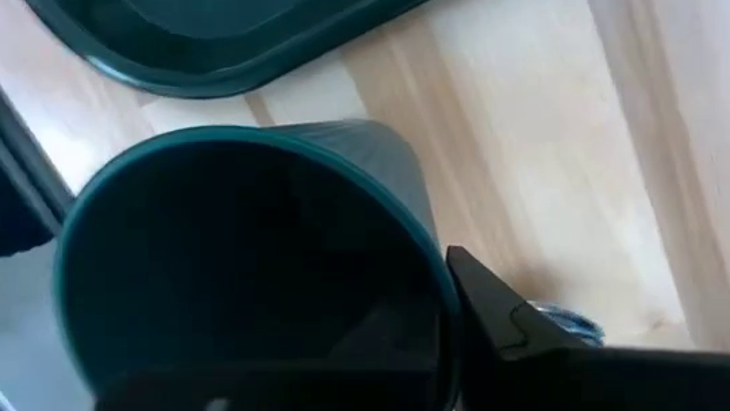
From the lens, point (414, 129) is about 18.4 centimeters away.
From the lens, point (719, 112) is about 16.6 centimeters away.
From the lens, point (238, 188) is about 15.3 centimeters away.
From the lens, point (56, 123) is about 20.4 centimeters away.
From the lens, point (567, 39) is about 16.4 centimeters away.
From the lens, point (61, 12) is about 16.1 centimeters away.
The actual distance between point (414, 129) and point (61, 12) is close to 13.8 centimeters.
